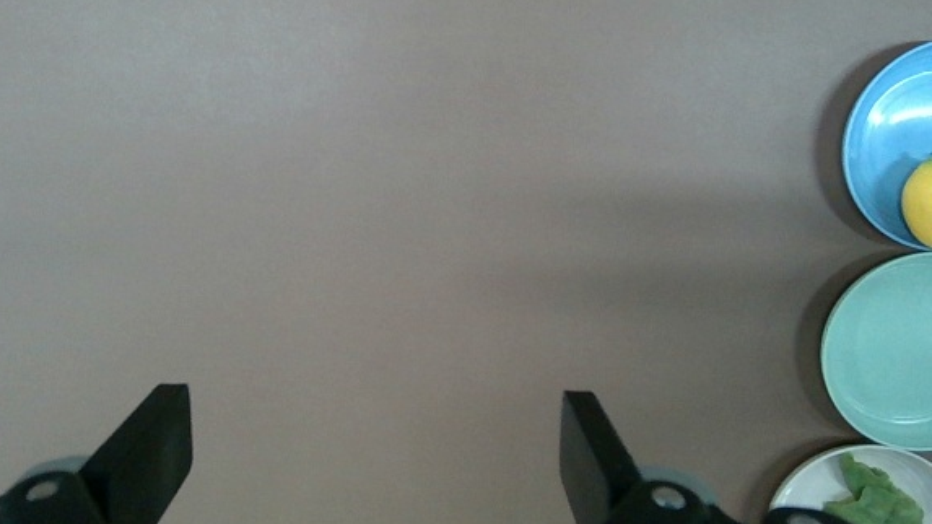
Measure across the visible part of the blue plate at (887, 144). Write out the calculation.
Physical size ~ 15.8 cm
Opposite edges: (887, 65), (887, 235)
Apparent size = 235 - 65 = 170 px
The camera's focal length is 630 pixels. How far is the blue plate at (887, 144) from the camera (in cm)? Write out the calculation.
Distance = focal length * physical size / apparent size = 630 * 15.8 / 170 = 58.6 cm
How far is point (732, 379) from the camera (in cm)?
63.2
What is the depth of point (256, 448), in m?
0.65
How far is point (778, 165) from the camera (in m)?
0.61
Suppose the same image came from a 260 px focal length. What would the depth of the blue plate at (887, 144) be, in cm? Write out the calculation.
Distance = focal length * physical size / apparent size = 260 * 15.8 / 170 = 24.2 cm
